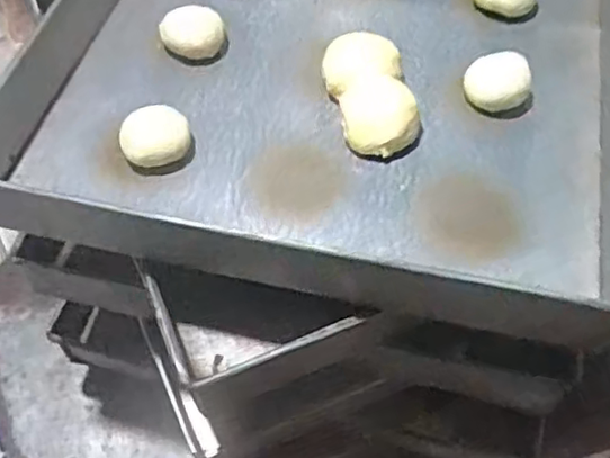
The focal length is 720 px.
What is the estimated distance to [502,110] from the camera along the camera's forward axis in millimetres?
573

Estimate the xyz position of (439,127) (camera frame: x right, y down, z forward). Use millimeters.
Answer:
(107, -81, 580)

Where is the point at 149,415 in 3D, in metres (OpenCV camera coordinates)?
(-0.158, 0.190, 0.733)

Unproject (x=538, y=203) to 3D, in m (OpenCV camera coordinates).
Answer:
(0.168, -0.019, 0.527)

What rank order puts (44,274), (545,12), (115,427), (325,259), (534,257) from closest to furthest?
1. (325,259)
2. (534,257)
3. (44,274)
4. (545,12)
5. (115,427)

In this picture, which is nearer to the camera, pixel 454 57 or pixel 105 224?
pixel 105 224

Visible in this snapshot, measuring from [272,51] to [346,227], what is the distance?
0.189 m

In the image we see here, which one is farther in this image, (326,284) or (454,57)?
(454,57)

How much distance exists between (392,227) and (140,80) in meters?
0.246

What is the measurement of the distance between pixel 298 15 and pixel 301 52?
58 mm

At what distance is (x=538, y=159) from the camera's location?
0.554 meters

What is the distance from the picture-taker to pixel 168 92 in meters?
0.579

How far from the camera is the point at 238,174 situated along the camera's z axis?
0.540 m

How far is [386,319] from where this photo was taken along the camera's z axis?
481 millimetres

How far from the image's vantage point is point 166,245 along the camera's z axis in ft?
1.506

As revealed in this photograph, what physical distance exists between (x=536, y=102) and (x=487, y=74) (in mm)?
46

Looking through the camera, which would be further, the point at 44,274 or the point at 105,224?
the point at 44,274

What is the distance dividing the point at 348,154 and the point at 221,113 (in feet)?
0.351

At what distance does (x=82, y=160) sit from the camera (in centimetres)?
54.5

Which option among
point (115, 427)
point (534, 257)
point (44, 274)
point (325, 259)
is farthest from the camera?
point (115, 427)

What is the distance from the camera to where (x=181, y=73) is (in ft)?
1.969

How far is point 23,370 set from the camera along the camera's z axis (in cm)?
77.2

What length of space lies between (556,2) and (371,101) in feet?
0.732
